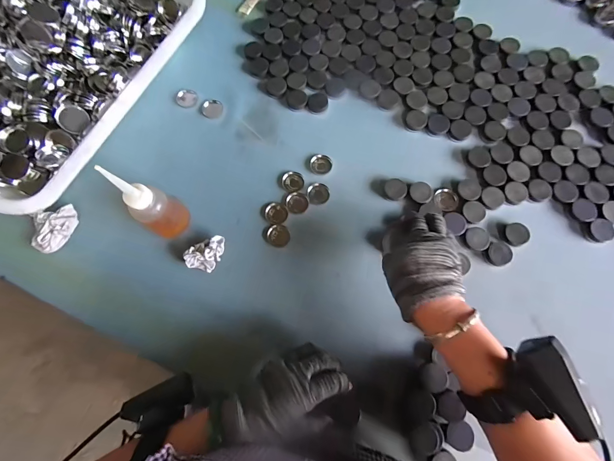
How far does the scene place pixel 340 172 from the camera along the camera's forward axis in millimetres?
451

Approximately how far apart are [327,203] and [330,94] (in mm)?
191

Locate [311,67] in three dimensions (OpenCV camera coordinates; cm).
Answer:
(0.8, -27.6, 49.3)

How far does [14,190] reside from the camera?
375 mm

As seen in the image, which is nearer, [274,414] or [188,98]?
[274,414]

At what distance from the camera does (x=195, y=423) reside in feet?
1.046

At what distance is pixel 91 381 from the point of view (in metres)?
1.059

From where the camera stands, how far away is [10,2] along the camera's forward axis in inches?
14.80

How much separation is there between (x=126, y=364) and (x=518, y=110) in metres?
1.389

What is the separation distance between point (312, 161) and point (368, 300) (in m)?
0.227

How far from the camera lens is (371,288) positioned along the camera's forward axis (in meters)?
0.402

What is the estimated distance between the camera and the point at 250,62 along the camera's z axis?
50.8 centimetres

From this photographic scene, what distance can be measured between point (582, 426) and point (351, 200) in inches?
12.64

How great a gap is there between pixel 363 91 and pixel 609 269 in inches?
16.94

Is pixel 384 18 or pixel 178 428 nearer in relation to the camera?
pixel 178 428

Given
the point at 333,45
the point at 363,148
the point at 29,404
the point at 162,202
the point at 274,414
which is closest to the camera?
the point at 274,414

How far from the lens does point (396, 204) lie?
1.394ft

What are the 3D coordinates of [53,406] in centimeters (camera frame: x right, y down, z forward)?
(-90.2, 62.8, 103.3)

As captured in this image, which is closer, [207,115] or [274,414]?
[274,414]

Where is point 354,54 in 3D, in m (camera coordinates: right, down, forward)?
(0.082, -0.304, 0.500)

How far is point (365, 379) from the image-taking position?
0.373 m

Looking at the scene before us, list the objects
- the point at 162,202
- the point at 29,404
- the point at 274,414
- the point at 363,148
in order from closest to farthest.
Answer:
the point at 274,414
the point at 162,202
the point at 363,148
the point at 29,404

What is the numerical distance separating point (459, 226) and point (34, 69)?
0.629m
